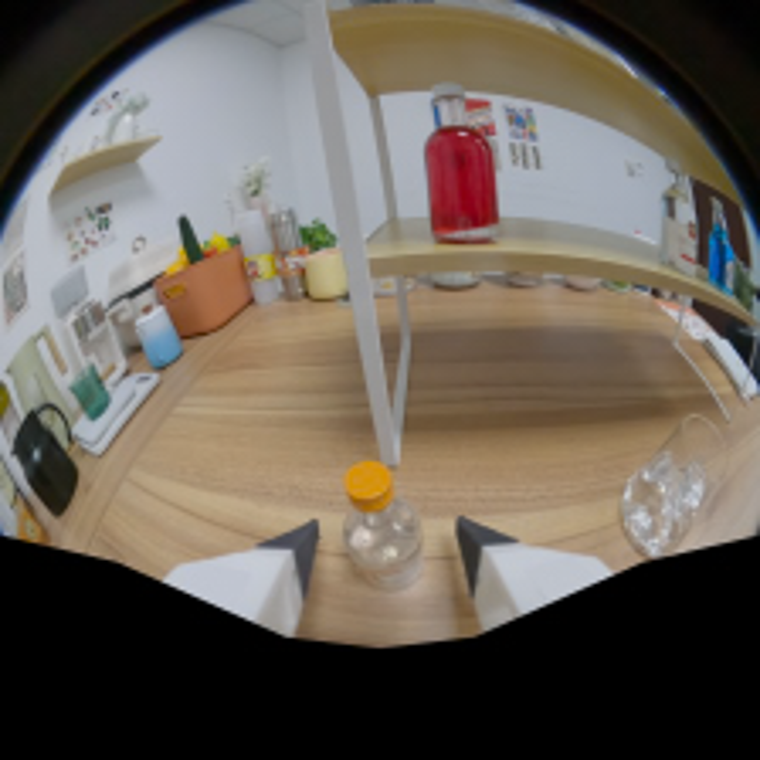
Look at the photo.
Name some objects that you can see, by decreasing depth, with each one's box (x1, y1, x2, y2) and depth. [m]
yellow plant pot: [305, 248, 349, 299]; 0.538 m
brown leather basket: [153, 248, 251, 339]; 0.487 m
clear bottle with orange cap: [343, 461, 421, 590]; 0.114 m
red liquid bottle: [424, 85, 499, 244]; 0.112 m

